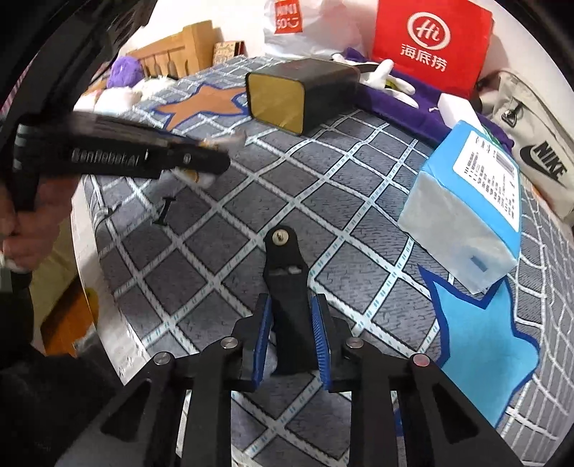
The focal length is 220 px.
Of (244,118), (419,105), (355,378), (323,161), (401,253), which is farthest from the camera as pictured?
(419,105)

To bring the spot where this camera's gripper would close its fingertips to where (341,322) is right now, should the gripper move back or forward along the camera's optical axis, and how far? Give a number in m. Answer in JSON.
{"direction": "back", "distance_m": 0.033}

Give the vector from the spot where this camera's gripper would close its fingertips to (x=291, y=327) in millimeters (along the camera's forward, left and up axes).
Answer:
(-15, 1, -8)

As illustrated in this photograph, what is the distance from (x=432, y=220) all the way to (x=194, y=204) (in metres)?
0.17

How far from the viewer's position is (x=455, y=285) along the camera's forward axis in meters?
0.13

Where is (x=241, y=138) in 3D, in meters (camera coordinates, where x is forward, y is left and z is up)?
(0.147, 0.037, 0.079)

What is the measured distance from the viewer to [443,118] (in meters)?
0.21

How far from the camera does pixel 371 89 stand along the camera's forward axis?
0.22 meters

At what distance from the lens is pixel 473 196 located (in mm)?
96

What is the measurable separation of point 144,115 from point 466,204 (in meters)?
0.41

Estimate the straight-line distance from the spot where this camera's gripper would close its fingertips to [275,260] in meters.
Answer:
0.03

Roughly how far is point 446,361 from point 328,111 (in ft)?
0.83

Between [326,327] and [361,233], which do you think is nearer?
[326,327]

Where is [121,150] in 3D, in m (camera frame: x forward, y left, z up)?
(0.065, 0.070, 0.039)

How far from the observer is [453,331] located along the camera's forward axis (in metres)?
0.11

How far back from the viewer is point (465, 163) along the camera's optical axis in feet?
0.36

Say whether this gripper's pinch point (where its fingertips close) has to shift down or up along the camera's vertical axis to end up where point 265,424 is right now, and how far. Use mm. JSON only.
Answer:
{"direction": "down", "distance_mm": 56}

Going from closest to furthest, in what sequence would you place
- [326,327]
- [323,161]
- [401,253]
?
[326,327], [401,253], [323,161]

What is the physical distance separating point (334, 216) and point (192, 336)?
12.0cm

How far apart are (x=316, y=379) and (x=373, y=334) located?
1.61 inches

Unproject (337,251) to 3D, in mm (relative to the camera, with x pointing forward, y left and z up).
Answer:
(138, -29, -4)

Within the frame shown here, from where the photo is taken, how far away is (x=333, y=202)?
16.0 cm

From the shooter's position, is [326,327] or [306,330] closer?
[326,327]

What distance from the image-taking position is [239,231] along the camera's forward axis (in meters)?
0.15

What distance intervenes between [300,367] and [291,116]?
210 mm

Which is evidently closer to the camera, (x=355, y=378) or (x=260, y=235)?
(x=355, y=378)

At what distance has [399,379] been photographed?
0.199ft
